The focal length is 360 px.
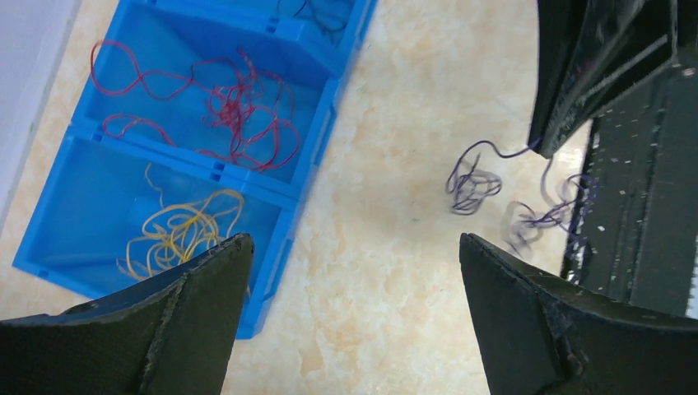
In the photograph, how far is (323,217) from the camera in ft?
1.40

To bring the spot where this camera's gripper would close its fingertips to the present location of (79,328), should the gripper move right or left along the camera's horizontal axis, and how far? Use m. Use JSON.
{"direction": "left", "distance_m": 0.045}

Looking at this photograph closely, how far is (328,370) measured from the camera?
15.93 inches

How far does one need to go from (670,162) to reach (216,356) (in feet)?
1.57

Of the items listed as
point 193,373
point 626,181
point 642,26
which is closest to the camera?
point 193,373

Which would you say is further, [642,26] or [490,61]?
[490,61]

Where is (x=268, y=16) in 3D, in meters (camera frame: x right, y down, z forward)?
(-0.084, -0.176, 0.343)

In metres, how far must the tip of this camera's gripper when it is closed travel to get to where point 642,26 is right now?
0.17

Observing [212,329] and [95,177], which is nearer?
[212,329]

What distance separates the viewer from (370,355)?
0.40 m

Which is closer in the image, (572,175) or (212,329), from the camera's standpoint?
(212,329)

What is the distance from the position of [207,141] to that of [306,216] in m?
0.16

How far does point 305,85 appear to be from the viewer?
0.44m

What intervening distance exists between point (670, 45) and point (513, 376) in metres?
0.19

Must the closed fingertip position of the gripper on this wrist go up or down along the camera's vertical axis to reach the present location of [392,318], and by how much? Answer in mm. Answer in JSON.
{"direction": "down", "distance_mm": 118}

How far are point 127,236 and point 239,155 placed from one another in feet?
0.59

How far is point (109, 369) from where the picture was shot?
65mm

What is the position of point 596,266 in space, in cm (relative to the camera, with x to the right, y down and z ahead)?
(26.1, 7.4, 38.1)

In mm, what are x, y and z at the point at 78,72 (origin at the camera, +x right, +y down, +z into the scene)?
(-390, -176, 496)

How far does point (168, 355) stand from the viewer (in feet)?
0.28

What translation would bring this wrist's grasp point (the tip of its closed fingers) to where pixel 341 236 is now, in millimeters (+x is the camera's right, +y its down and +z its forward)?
(-16, 27, 272)

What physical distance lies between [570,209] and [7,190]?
0.73 meters

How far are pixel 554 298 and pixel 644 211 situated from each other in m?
0.40

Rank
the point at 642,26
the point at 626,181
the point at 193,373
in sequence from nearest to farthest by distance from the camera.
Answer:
the point at 193,373 < the point at 642,26 < the point at 626,181

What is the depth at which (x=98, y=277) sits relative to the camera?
0.36 m

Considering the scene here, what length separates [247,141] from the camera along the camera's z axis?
0.44 metres

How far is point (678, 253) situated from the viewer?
0.37 meters
